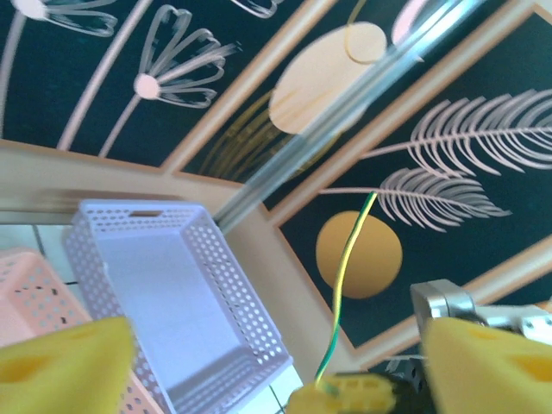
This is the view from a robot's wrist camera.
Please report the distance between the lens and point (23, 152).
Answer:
It's 420 mm away.
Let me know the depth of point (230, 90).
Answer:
523 mm.
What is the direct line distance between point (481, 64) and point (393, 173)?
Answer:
About 239 mm.
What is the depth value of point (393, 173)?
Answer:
Point (393, 173) sits about 669 mm away.
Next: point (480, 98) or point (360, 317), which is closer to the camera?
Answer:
Point (480, 98) is closer.
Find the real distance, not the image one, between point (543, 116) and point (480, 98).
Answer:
About 97 mm, straight-line.
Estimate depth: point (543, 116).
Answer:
Depth: 547 mm.
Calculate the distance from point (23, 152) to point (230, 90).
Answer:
They're about 288 mm apart.
